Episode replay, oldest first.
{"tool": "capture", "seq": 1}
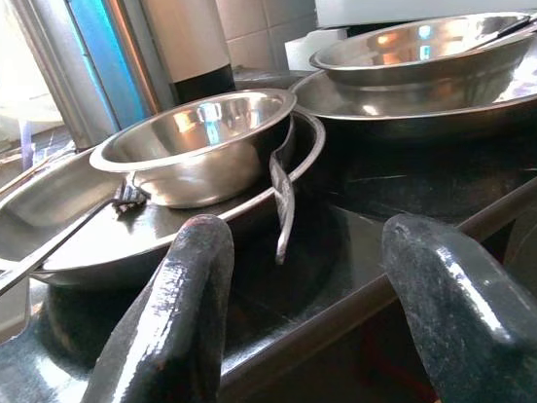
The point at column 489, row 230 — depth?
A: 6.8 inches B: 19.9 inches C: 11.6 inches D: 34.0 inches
A

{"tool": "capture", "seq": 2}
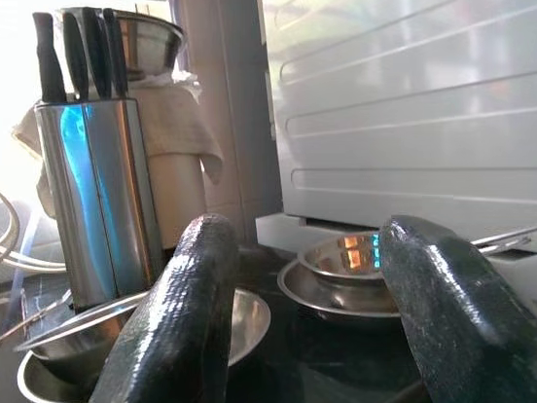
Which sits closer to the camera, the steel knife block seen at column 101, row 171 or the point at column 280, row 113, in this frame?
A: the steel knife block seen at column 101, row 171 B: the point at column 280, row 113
A

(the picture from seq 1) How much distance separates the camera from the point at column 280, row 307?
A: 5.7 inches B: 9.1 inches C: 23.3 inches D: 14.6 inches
A

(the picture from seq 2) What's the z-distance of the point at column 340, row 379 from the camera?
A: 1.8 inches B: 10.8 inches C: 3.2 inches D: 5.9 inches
B

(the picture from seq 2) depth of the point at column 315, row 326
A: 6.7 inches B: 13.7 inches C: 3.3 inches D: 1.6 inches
B

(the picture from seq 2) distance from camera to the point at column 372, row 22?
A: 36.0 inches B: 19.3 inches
B

